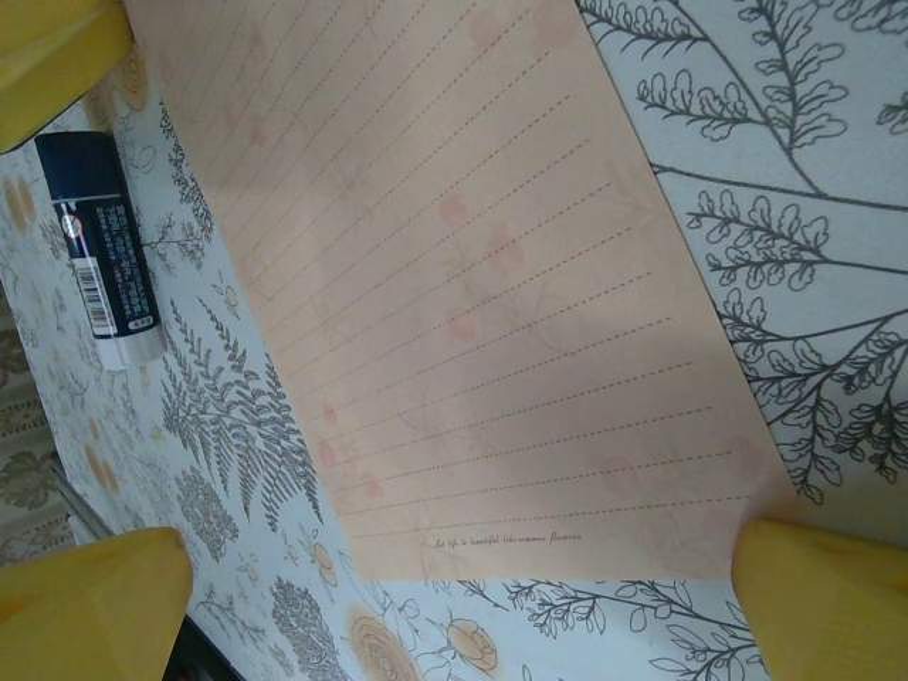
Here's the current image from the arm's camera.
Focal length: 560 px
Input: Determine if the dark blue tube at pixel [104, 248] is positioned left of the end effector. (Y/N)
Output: Y
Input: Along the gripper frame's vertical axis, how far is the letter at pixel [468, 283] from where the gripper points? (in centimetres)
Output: The up/down offset of the letter at pixel [468, 283] from the tool axis, in the tool frame, is 3.3 cm up.
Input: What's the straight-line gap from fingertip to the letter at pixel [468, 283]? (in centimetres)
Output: The fingertips are 5.3 cm from the letter at pixel [468, 283].
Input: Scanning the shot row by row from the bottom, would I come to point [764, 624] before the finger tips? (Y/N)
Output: Y.
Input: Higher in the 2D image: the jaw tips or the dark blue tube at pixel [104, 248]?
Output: In the 2D image, the dark blue tube at pixel [104, 248] appears higher than the jaw tips.
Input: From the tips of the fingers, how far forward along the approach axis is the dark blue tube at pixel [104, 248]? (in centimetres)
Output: Around 14.9 cm to go.
